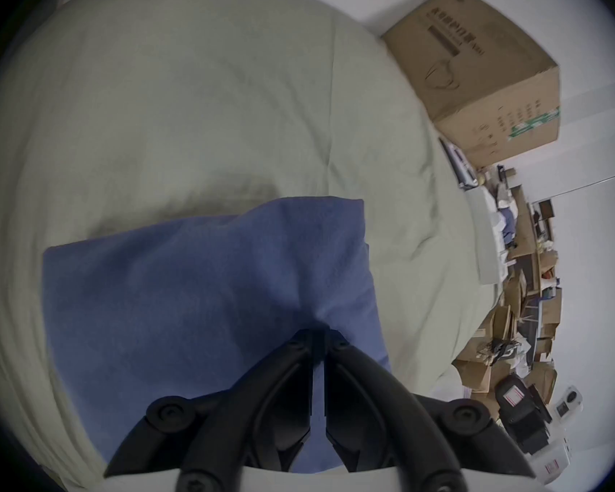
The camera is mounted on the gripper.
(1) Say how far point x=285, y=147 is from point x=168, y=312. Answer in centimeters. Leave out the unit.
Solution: 16.8
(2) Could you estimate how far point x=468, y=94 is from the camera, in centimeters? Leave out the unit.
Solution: 35.0
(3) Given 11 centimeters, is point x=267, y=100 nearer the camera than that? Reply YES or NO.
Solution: NO
